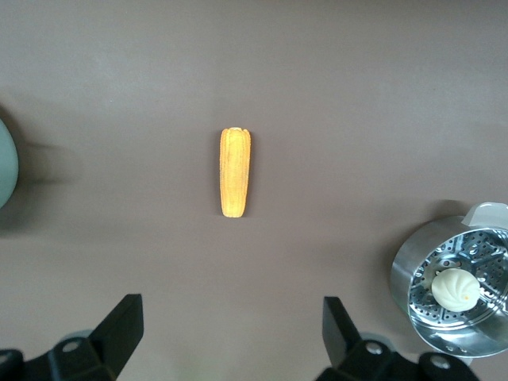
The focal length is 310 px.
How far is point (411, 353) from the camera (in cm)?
62.4
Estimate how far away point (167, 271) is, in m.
0.60
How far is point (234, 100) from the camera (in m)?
0.53
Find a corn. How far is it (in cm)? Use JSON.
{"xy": [235, 139], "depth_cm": 50.2}
